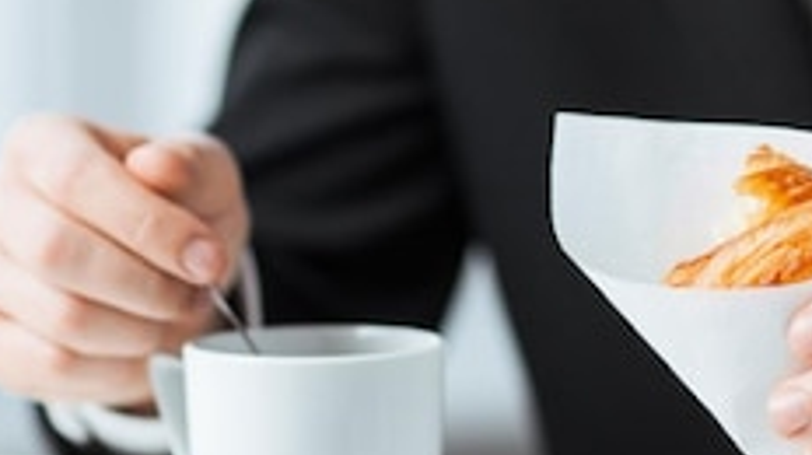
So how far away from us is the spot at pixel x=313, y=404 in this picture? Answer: 1.25 m.
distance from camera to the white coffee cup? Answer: 1.26 m.
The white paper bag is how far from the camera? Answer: 1.18 m.
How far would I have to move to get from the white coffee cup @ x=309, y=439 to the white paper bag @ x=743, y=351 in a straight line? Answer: 0.15 m.
